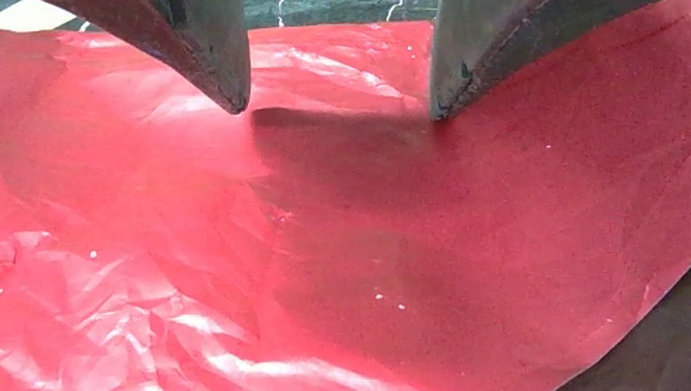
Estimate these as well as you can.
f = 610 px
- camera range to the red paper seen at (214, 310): 0.124 metres
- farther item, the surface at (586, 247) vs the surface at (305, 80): The surface at (305, 80)
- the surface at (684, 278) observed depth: 0.111 metres
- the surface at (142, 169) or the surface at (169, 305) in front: The surface at (169, 305)
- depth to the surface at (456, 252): 0.124 metres
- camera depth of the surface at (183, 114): 0.162 metres
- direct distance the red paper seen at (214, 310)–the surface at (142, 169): 0.048 metres
